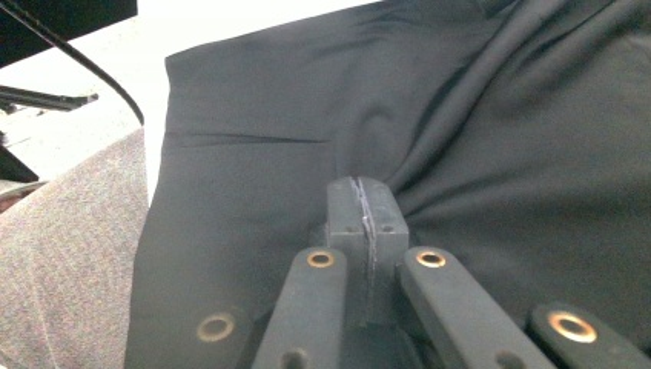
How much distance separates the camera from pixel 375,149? Close to 17.4 cm.
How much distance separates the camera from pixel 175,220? Close to 16.4 cm.
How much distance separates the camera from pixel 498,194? Close to 15.8 cm.
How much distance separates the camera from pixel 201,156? Close to 18.1 cm.
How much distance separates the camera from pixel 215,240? Close to 15.8 cm.
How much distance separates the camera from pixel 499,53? Close to 17.5 cm.
